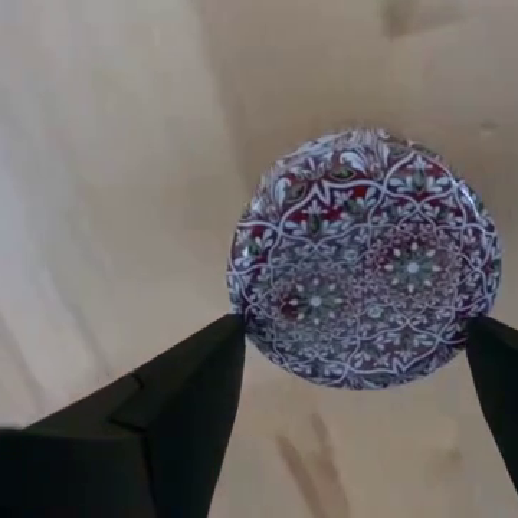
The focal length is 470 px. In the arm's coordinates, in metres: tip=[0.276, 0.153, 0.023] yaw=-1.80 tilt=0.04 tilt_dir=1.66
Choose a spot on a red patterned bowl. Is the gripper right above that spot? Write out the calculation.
Red patterned bowl: pixel (363, 259)
Spot straight below the gripper: (364, 335)
Error right in the image ≈ -0.001 m
Error up in the image ≈ 0.020 m
Image right, in the arm's axes = (cos(yaw), sin(yaw)) = (cos(-1.80), sin(-1.80)) = (-0.227, -0.974)
Image up, in the arm's axes = (-sin(yaw), cos(yaw)) = (0.974, -0.227)
Move = error right × image right + error up × image up = -0.001 × (-0.227, -0.974) + 0.020 × (0.974, -0.227) = (0.020, -0.004) m
Target = tip + move = (0.276, 0.153) + (0.020, -0.004) = (0.296, 0.149) m
Distance to move = √(0.020² + (-0.004)²) = 0.02040 m
Lined up (within 0.02 m)? 0.02040 ≥ 0.02, so no
